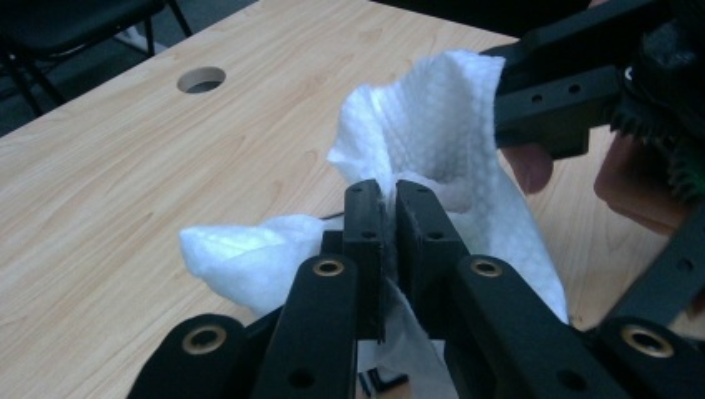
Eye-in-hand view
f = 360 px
Prompt: Tell me whether the white wipe at pixel (x=433, y=117) is closer to the camera than the spot at pixel (x=155, y=192).
Response: yes

Prompt: I want to know how far the spot at pixel (x=685, y=240) is from the camera. Use a full sentence.
Response: The spot at pixel (x=685, y=240) is at a depth of 86 mm.

Prompt: Am I right that the spot at pixel (x=672, y=82) is closer to the camera than the spot at pixel (x=453, y=301), or not?
Response: no

Prompt: Identify the one closer to the camera: the spot at pixel (x=20, y=135) or the spot at pixel (x=168, y=20). Use a full sentence.
Response: Weighing the spot at pixel (x=20, y=135) against the spot at pixel (x=168, y=20) for camera distance, the nearer is the spot at pixel (x=20, y=135).

Prompt: How far is the spot at pixel (x=168, y=20) away from the white wipe at pixel (x=433, y=117)? Use a full sentence.
Response: The real-world distance between the spot at pixel (x=168, y=20) and the white wipe at pixel (x=433, y=117) is approximately 1896 mm.

Prompt: Let me know whether the spot at pixel (x=423, y=240) is farther from the camera than 41 mm.
Response: yes

